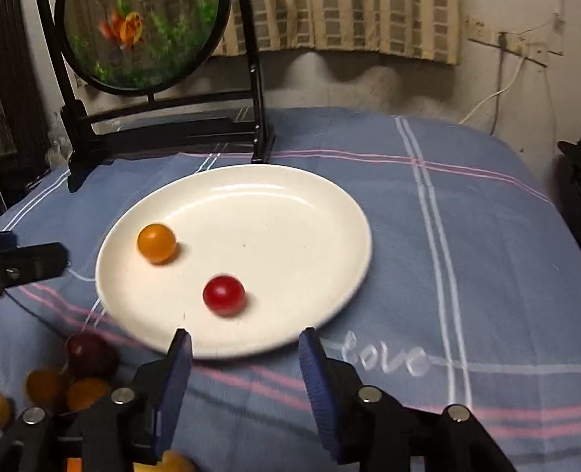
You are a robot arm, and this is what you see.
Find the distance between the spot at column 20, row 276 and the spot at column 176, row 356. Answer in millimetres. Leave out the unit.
91

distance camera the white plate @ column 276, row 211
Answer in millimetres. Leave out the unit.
336

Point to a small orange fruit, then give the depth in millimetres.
column 157, row 242, 269 mm

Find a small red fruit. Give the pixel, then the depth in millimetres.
column 223, row 294, 220 mm

